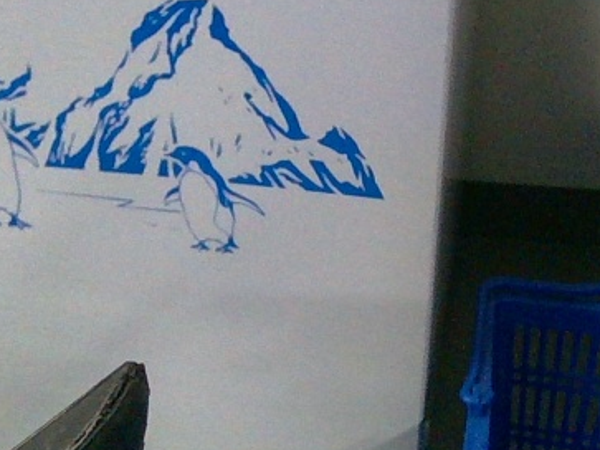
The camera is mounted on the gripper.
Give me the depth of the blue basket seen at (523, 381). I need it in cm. Roughly 64 centimeters.
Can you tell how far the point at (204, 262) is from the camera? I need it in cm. Roughly 51 centimeters.
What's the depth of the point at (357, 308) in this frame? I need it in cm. Roughly 50 centimeters.
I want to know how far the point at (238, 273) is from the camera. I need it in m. Roughly 0.51 meters.
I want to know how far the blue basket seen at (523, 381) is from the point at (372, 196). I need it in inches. Roughly 12 inches.
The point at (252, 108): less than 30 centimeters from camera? No.
